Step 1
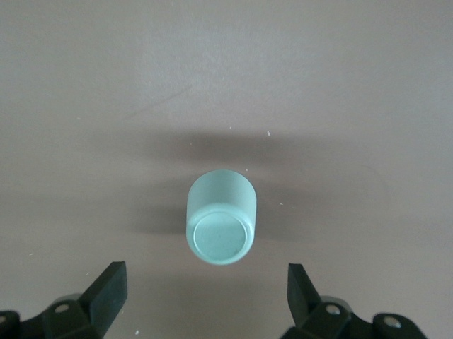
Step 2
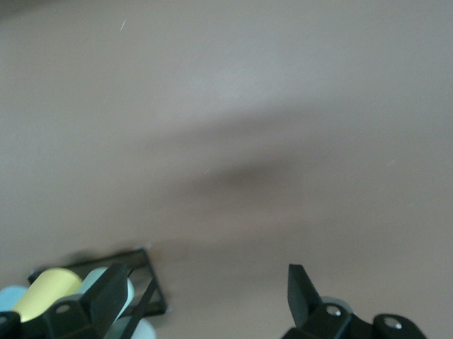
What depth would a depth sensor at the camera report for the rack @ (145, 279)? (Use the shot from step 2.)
About 48.5 cm.
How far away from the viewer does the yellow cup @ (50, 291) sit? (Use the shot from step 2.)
Close to 36.9 cm.
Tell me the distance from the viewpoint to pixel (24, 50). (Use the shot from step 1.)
About 26.7 cm from the camera.
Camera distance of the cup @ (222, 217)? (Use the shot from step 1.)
Its depth is about 21.8 cm.
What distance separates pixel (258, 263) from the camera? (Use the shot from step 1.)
I'd estimate 32.3 cm.
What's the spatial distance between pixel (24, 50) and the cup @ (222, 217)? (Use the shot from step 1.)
approx 25.4 cm
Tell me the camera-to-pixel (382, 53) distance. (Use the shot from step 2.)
Around 38.2 cm.
